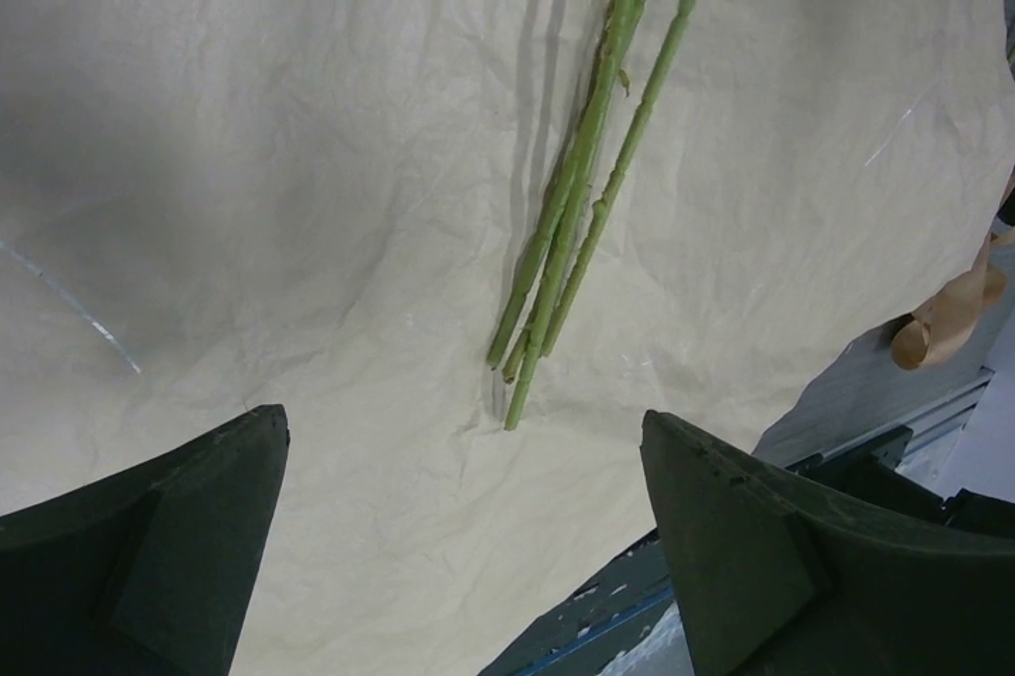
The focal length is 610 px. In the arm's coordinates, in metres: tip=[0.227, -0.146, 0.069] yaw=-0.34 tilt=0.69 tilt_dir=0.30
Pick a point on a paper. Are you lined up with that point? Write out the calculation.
Paper: pixel (209, 190)
Going straight down, the gripper lands at: (361, 328)
Gap right in the image ≈ -0.037 m
Gap up in the image ≈ 0.048 m
Image right, in the arm's axes = (cos(yaw), sin(yaw)) = (cos(-0.34), sin(-0.34)) = (0.943, -0.333)
Image up, in the arm's axes = (-sin(yaw), cos(yaw)) = (0.333, 0.943)
Move = gap right × image right + gap up × image up = -0.037 × (0.943, -0.333) + 0.048 × (0.333, 0.943) = (-0.019, 0.058) m
New position = tip + move = (0.227, -0.146) + (-0.019, 0.058) = (0.208, -0.088) m
Distance to move = √((-0.019)² + 0.058²) = 0.061 m
Lined up (within 0.02 m)? 0.061 ≥ 0.02, so no
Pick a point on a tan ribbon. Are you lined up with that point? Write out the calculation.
Tan ribbon: pixel (939, 330)
Going straight down, the gripper lands at: (361, 328)
Gap right in the image ≈ 0.414 m
Gap up in the image ≈ -0.102 m
Image right, in the arm's axes = (cos(yaw), sin(yaw)) = (cos(-0.34), sin(-0.34)) = (0.943, -0.333)
Image up, in the arm's axes = (-sin(yaw), cos(yaw)) = (0.333, 0.943)
Move = gap right × image right + gap up × image up = 0.414 × (0.943, -0.333) + (-0.102) × (0.333, 0.943) = (0.356, -0.234) m
New position = tip + move = (0.227, -0.146) + (0.356, -0.234) = (0.583, -0.380) m
Distance to move = √(0.356² + (-0.234)²) = 0.426 m
Lined up (within 0.02 m)? 0.426 ≥ 0.02, so no
